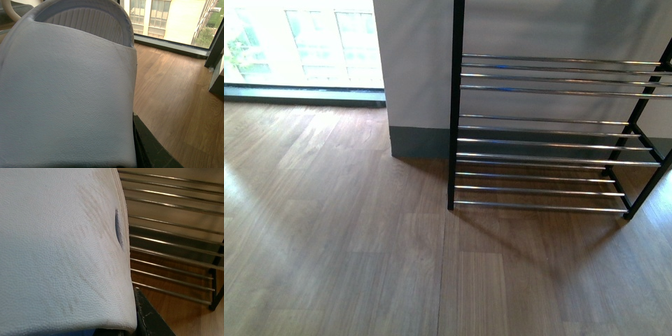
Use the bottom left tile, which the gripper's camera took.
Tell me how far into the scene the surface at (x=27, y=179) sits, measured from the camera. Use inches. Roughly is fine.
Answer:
approximately 3 in
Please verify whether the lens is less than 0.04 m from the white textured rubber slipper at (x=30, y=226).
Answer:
no
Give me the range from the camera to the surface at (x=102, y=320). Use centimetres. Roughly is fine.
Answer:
approximately 7 cm
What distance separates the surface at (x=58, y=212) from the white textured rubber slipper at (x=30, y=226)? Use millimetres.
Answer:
approximately 10 mm
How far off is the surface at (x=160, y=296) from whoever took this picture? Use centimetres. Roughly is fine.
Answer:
approximately 67 cm
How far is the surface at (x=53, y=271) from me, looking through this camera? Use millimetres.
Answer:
approximately 60 mm
